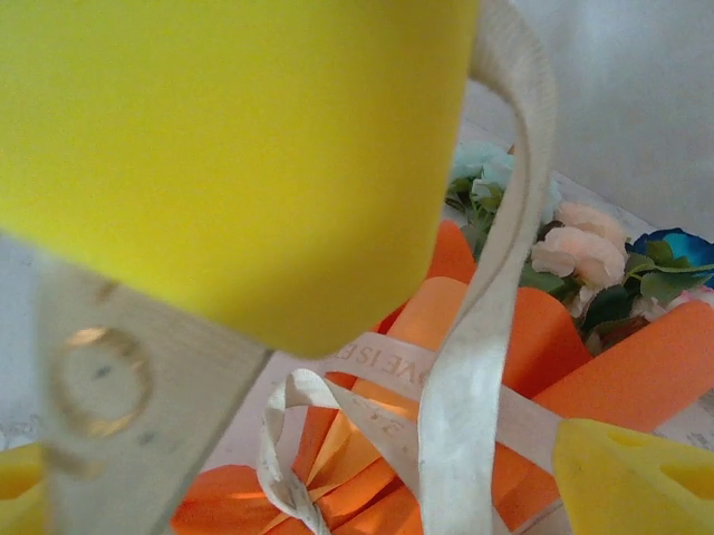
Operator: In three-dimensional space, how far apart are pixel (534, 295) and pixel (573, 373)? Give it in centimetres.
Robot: approx 4.7 centimetres
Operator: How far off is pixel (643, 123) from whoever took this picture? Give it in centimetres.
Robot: It's 40.4 centimetres away.
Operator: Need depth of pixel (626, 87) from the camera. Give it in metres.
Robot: It's about 0.401 metres away.
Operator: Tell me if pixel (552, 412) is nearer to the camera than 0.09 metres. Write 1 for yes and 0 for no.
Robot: 0
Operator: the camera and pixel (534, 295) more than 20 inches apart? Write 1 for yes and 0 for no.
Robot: 0
